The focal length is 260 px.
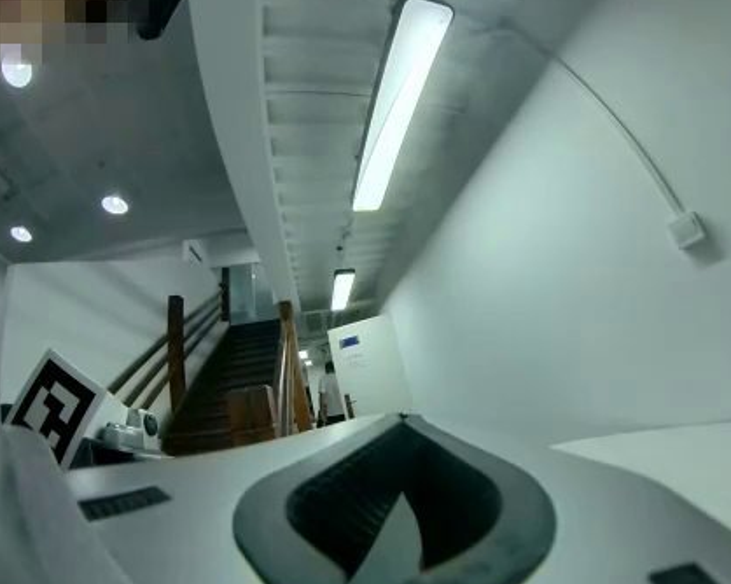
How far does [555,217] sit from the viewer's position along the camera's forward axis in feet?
2.94

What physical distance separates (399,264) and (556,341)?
194.3 centimetres

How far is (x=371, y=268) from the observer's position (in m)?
3.41

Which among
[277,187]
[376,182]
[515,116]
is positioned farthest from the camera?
[277,187]

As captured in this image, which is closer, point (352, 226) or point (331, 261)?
point (352, 226)

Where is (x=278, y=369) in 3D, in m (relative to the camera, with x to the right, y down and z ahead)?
(-0.633, 0.556, 1.874)

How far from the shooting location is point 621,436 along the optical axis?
1.989 feet

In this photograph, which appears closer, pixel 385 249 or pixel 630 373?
pixel 630 373

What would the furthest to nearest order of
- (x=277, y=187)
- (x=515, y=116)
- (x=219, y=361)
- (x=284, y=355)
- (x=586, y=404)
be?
1. (x=219, y=361)
2. (x=284, y=355)
3. (x=277, y=187)
4. (x=515, y=116)
5. (x=586, y=404)

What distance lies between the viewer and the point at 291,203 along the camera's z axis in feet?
6.55

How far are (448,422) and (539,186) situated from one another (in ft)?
6.72

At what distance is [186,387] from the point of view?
9.402 feet

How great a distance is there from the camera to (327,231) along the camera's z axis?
244.5 cm

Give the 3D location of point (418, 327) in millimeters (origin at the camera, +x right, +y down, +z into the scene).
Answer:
(511, 351, 2510)

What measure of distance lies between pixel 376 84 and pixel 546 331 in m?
1.29

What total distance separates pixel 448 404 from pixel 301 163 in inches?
86.22

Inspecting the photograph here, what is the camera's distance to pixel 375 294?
396.5 centimetres

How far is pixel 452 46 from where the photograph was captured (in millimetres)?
1002

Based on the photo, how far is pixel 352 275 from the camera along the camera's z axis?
8.532 feet

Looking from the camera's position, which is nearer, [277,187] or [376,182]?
[376,182]

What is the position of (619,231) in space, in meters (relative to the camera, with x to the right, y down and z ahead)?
(0.845, -0.209, 0.631)

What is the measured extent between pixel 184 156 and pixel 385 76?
4.24m

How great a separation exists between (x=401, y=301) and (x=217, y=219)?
453.4cm
